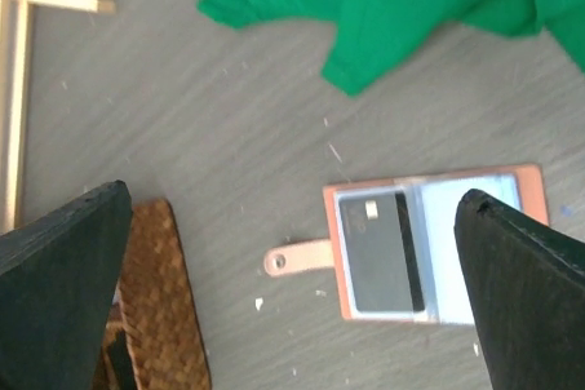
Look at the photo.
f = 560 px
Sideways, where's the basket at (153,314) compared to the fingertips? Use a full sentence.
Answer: To line the gripper up with the basket, it needs to move 0.123 m left.
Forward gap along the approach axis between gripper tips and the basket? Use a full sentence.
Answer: Along the gripper's pointing direction, the basket lies ahead of the fingertips by 0.104 m.
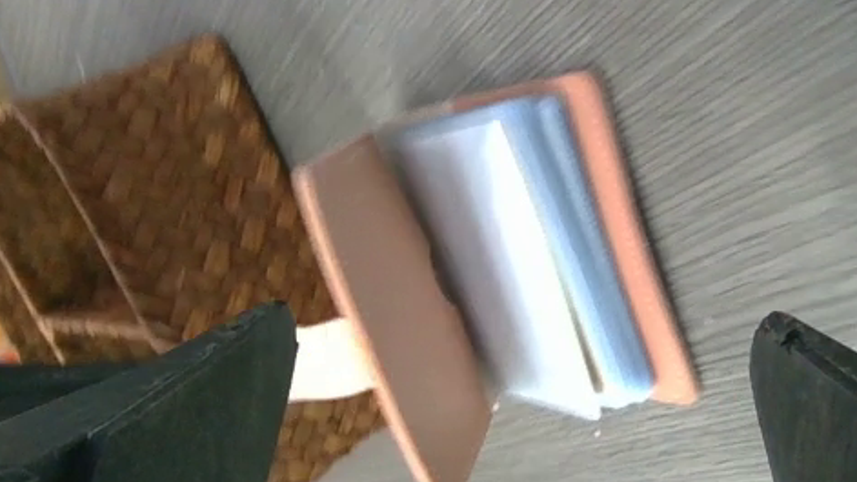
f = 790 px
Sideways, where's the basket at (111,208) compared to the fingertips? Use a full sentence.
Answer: To line the gripper up with the basket, it needs to move 0.146 m left.
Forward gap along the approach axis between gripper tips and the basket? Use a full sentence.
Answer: Along the gripper's pointing direction, the basket lies ahead of the fingertips by 0.103 m.
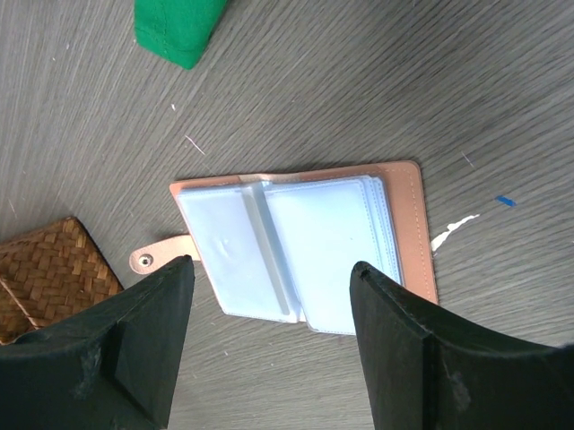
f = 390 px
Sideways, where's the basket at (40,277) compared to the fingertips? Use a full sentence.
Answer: To line the gripper up with the basket, it needs to move 0.195 m left.
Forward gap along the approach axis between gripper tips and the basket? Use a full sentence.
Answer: Along the gripper's pointing direction, the basket lies ahead of the fingertips by 0.089 m.
